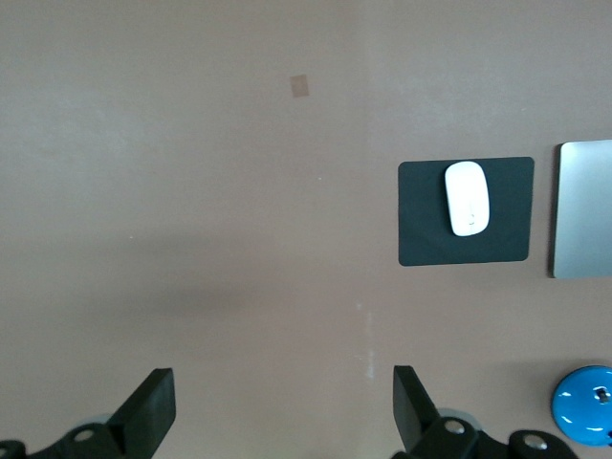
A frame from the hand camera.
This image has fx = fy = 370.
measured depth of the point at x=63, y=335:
0.612 metres.
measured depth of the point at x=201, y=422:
0.646 metres.
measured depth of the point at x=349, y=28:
0.516 metres.
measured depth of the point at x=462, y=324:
0.610 metres.
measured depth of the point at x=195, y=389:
0.633 metres.
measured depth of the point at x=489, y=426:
0.649 metres.
